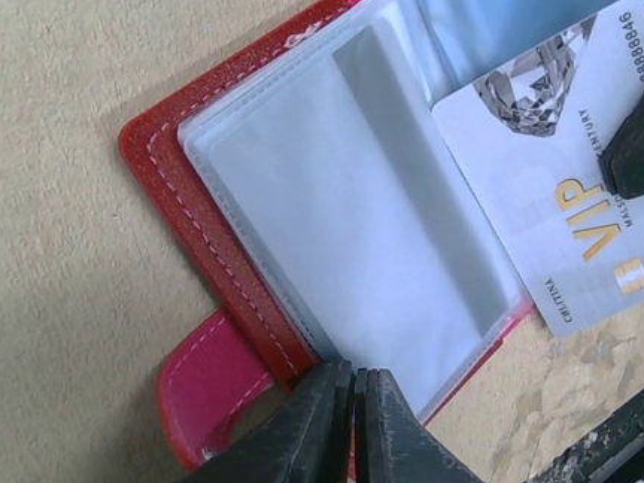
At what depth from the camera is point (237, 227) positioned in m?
0.13

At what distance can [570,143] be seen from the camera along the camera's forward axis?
15.7 centimetres

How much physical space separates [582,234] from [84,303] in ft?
0.41

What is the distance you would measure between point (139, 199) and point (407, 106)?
63mm

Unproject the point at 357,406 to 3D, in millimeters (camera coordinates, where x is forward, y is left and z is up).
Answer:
(134, -8, -35)

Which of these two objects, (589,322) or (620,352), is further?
(620,352)

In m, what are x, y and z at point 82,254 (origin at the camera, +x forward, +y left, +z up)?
(0.121, 0.043, -0.003)

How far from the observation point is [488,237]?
0.547 ft

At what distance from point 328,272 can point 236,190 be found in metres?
0.03

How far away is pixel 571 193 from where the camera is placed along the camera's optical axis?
0.16 meters

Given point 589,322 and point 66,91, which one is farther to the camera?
point 589,322

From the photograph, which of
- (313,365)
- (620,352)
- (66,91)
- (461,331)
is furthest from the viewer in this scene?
(620,352)

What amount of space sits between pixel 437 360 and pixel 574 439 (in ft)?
0.27

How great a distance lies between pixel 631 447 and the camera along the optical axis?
0.762 ft

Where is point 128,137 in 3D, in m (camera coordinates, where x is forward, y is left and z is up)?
(0.121, 0.034, 0.019)

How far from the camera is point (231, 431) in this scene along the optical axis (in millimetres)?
136

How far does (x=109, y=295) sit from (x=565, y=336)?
5.55 inches

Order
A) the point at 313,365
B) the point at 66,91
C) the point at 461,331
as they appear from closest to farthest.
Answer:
1. the point at 66,91
2. the point at 313,365
3. the point at 461,331

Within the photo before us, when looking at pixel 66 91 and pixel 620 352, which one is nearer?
pixel 66 91

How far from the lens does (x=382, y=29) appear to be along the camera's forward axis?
142 mm

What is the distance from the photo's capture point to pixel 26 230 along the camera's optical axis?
0.12 meters

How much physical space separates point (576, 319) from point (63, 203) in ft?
0.46

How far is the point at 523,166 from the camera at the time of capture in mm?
160
